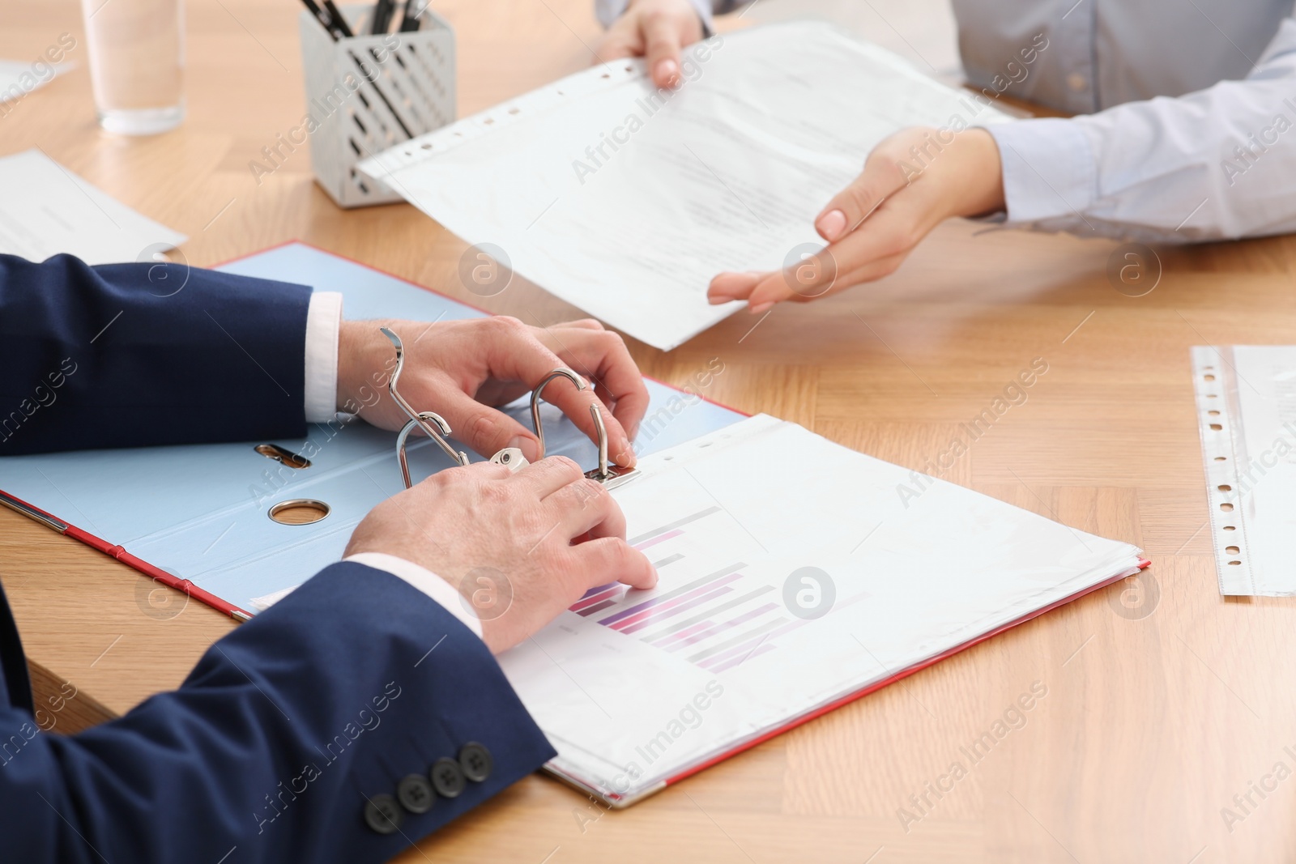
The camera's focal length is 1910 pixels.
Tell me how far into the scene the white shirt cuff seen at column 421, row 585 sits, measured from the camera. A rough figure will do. Maybe 99 cm.
